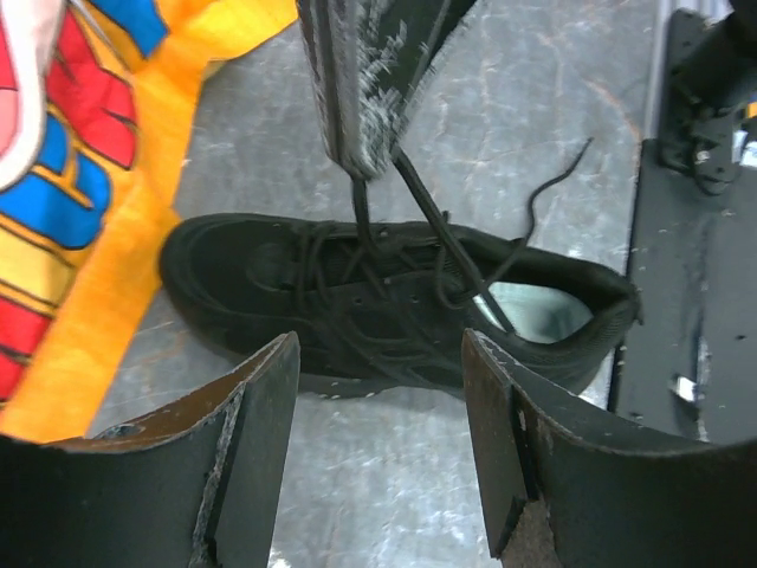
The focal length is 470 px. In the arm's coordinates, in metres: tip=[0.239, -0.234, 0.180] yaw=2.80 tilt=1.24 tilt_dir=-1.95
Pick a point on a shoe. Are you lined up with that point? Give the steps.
Shoe: at (380, 324)
Where the gripper would land, going straight down: (358, 403)
Offset right in the picture ~ 0.008 m
Offset up in the picture ~ 0.031 m
Picture right, in the arm's axes = (cos(yaw), sin(yaw)) = (cos(2.80), sin(2.80)) = (-0.942, 0.335)
Picture up, in the arm's axes = (-sin(yaw), cos(yaw)) = (-0.335, -0.942)
Move = offset right * picture right + offset up * picture up = 0.008 * (-0.942, 0.335) + 0.031 * (-0.335, -0.942) = (-0.018, -0.027) m
Target = tip + move = (0.239, -0.234) + (-0.018, -0.027) = (0.221, -0.261) m
Length of the move = sqrt((-0.018)**2 + (-0.027)**2) = 0.032 m
Lined up (within 0.02 m)? 0.032 >= 0.02, so no
